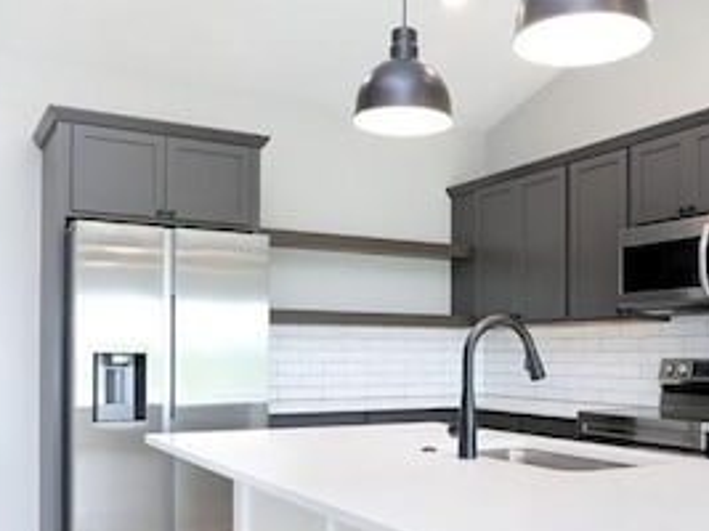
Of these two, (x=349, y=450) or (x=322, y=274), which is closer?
(x=349, y=450)

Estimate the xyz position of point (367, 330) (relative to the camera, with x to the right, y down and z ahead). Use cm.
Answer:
(9, 41, 537)

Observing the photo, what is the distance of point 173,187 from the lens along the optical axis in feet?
14.2

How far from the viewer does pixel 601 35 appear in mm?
2038

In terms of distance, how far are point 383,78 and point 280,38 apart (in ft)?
7.88

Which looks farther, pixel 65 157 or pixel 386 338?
pixel 386 338

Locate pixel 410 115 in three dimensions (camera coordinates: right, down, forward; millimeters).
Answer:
(164, -420, 2512)

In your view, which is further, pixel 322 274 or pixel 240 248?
pixel 322 274

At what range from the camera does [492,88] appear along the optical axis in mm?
5350

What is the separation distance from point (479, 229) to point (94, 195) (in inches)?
93.3

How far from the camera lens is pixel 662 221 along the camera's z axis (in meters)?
4.04

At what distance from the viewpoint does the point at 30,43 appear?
4.54 metres

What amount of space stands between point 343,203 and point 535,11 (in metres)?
3.51

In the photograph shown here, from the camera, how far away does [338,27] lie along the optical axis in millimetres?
4670

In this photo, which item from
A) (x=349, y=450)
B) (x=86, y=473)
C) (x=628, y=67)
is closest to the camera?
(x=349, y=450)

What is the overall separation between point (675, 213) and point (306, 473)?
269cm

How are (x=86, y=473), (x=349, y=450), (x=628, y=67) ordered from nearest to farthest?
(x=349, y=450), (x=86, y=473), (x=628, y=67)

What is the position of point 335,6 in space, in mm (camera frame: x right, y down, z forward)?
(-80, -1280, 4507)

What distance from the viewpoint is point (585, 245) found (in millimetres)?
4587

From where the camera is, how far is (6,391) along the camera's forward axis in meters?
4.42

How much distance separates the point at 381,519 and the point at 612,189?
3.33 m

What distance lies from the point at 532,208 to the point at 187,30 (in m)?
2.09

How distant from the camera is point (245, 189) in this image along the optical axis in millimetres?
4489
